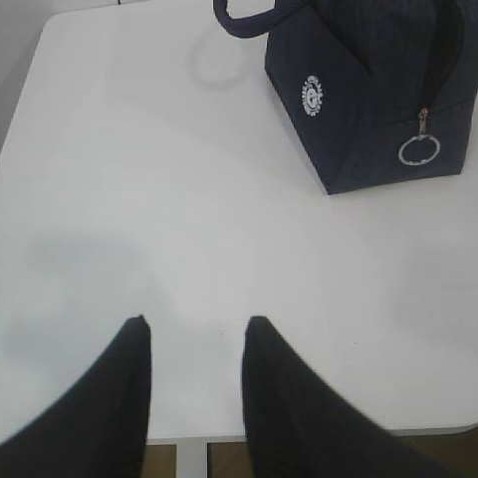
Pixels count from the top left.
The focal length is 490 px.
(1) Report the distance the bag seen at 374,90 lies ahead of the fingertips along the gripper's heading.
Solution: That'd be 26.1 centimeters.
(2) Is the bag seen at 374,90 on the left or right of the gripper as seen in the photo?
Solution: Right for the bag seen at 374,90.
